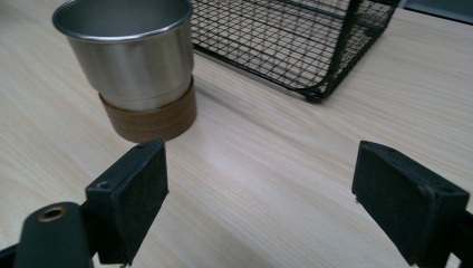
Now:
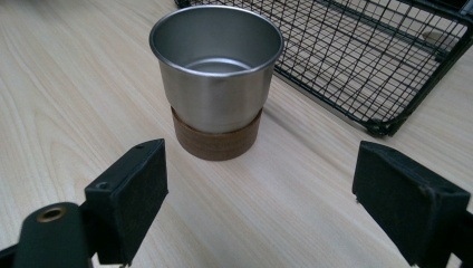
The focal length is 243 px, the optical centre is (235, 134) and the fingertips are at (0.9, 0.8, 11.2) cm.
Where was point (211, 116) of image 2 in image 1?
[135, 89]
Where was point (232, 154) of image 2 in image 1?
[169, 134]
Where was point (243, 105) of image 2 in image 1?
[166, 72]
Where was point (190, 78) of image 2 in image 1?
[104, 47]
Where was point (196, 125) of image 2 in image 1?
[123, 104]
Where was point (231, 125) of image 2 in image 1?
[159, 98]
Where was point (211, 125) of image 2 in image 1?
[138, 101]
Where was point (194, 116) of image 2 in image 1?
[119, 93]
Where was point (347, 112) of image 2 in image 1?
[283, 83]
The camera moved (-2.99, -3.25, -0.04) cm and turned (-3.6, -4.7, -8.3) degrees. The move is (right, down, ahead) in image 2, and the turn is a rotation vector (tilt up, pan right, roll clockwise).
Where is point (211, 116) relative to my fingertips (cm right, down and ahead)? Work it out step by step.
Match in image 1: (135, 89)
Lens distortion: small
Without the rotation = (135, 89) rotated by (3.6, 4.7, 8.3) degrees = (165, 62)
Parallax in y = 62 - 116 = -54 px
Pixels from centre = 62 - 134 = -72 px
Depth = (focal length × move down - pixels from centre × move ahead) / parallax = (243 × (-3.25) - (-72) × (-0.04)) / (-54) = (-789.75 - 2.88) / (-54) = -792.63 / (-54) = 14.7 cm
Right of the camera = (x - centre x) × depth / focal length = (211 - 235) × 14.7 / 243 = -1.5 cm
Down from the camera = (y - centre y) × depth / focal length = (116 - 134) × 14.7 / 243 = -1.1 cm
Offset = (right, down, depth) - fingertips = (-1.5, -1.1, 14.7) - (0.9, 0.8, 11.2) = (-2.4, -1.9, 3.5) cm
Between the fingers? no
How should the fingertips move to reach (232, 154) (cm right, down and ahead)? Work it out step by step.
Match in image 1: (169, 134)
Lens distortion: small
Without the rotation = (169, 134) rotated by (3.6, 4.7, 8.3) degrees = (192, 111)
Parallax in y = 111 - 154 = -43 px
Pixels from centre = 111 - 134 = -23 px
Depth = (focal length × move down - pixels from centre × move ahead) / parallax = (243 × (-3.25) - (-23) × (-0.04)) / (-43) = (-789.75 - 0.92) / (-43) = -790.67 / (-43) = 18.4 cm
Right of the camera = (x - centre x) × depth / focal length = (232 - 235) × 18.4 / 243 = -0.2 cm
Down from the camera = (y - centre y) × depth / focal length = (154 - 134) × 18.4 / 243 = 1.5 cm
Offset = (right, down, depth) - fingertips = (-0.2, 1.5, 18.4) - (0.9, 0.8, 11.2) = (-1.1, 0.7, 7.2) cm
Between the fingers? no
